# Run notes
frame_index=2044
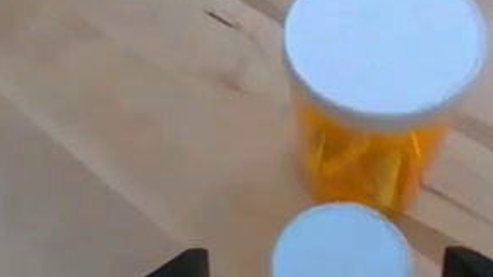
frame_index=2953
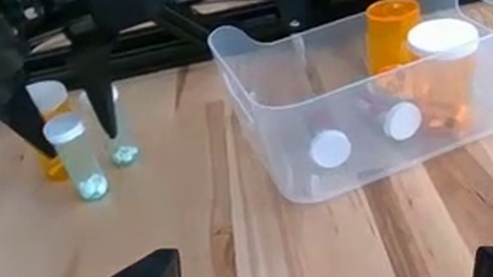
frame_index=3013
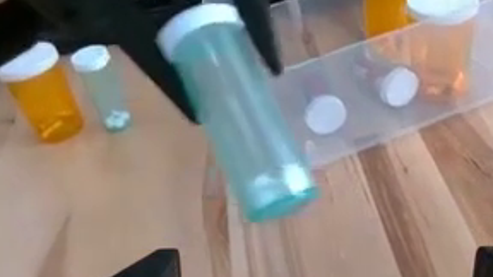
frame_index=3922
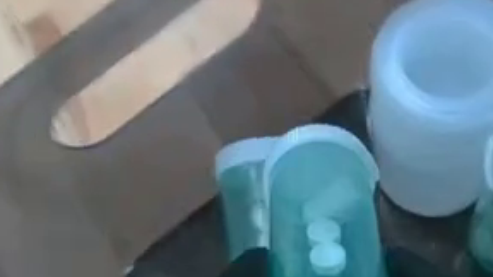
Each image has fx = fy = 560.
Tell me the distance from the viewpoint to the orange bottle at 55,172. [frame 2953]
0.431 m
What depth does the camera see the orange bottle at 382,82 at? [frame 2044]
0.116 m
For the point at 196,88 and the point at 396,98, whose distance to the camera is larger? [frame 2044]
The point at 196,88
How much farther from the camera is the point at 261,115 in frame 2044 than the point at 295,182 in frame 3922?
0.087 m
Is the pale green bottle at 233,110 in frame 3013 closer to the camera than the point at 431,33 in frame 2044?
Nope
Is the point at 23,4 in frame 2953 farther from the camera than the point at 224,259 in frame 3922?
Yep
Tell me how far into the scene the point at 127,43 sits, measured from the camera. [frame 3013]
0.181 m
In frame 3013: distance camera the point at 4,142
0.454 m
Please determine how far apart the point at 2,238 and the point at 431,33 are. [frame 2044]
0.142 m
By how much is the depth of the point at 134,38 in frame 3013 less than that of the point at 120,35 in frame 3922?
0.043 m
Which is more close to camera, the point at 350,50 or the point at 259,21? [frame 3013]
The point at 259,21
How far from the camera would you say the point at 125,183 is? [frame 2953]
0.420 m
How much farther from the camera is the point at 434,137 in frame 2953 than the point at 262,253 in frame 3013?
0.051 m
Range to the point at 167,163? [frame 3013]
0.390 m
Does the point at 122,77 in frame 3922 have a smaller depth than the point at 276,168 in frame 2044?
Nope
